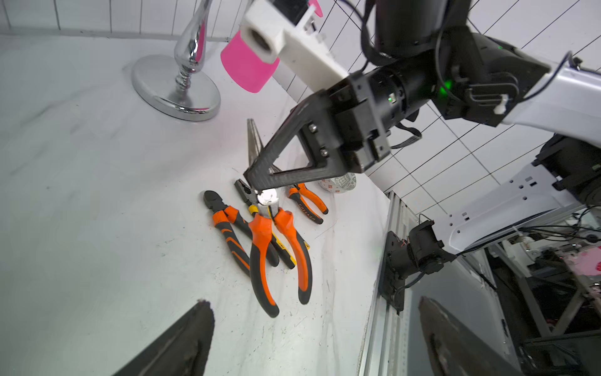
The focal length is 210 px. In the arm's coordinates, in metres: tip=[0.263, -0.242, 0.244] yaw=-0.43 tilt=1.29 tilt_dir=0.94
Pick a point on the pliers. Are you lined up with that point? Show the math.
Pliers: pixel (226, 214)
Going straight down, the gripper lands at: (192, 363)
Error right in the picture ≈ -0.015 m (measured in the arm's xy plane; from this camera angle, the point appears right of the landing spot)
Error up in the picture ≈ 0.172 m
Picture right, in the arm's axes = (cos(yaw), sin(yaw)) = (cos(-0.43), sin(-0.43)) = (0.909, -0.417)
Picture up, in the arm's axes = (-sin(yaw), cos(yaw)) = (0.417, 0.909)
Move = error right × picture right + error up × picture up = -0.015 × (0.909, -0.417) + 0.172 × (0.417, 0.909) = (0.058, 0.163) m
Target = tip + move = (0.263, -0.242) + (0.058, 0.163) = (0.321, -0.079) m
Distance to move = √(0.058² + 0.163²) = 0.173 m
Lined up (within 0.02 m)? 0.173 ≥ 0.02, so no
